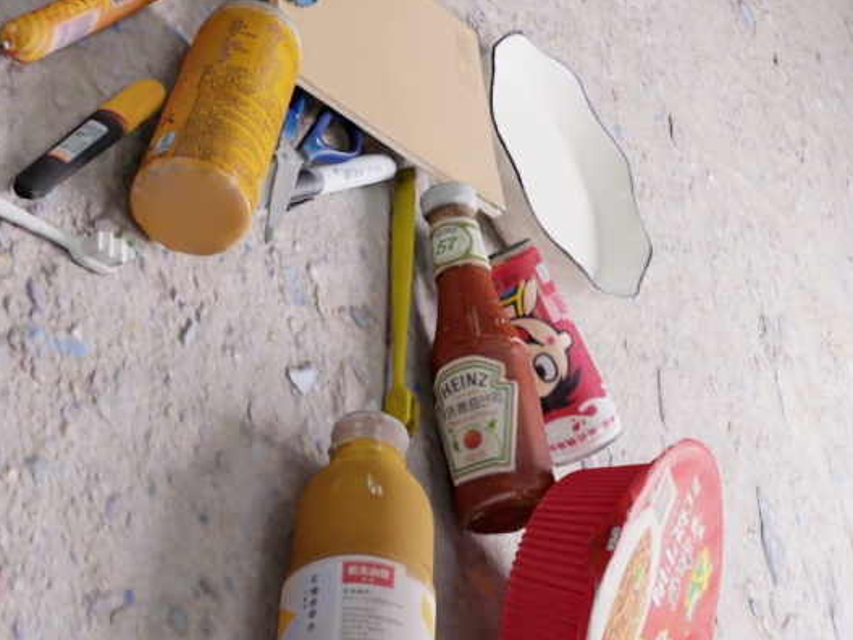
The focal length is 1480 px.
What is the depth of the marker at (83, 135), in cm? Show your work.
Edges: (15, 194), (161, 83)
True span across the line of sight: about 8.4 cm
Span in the image = sqrt((161 - 15)^2 + (194 - 83)^2) = 183 px
Depth = focal length * true span / span in the image = 1480 * 8.4 / 183 = 67.9 cm
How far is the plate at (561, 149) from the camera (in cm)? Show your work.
Edges: (522, 33), (591, 290)
True span across the line of sight: about 19.0 cm
Span in the image = sqrt((591 - 522)^2 + (290 - 33)^2) = 266 px
Depth = focal length * true span / span in the image = 1480 * 19.0 / 266 = 105.7 cm
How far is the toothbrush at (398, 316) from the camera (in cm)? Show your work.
Edges: (402, 167), (398, 420)
True span across the line of sight: about 14.5 cm
Span in the image = sqrt((402 - 398)^2 + (420 - 167)^2) = 253 px
Depth = focal length * true span / span in the image = 1480 * 14.5 / 253 = 84.8 cm
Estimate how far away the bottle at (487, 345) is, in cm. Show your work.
Edges: (441, 182), (510, 534)
True span across the line of sight: about 20.5 cm
Span in the image = sqrt((510 - 441)^2 + (534 - 182)^2) = 359 px
Depth = focal length * true span / span in the image = 1480 * 20.5 / 359 = 84.5 cm
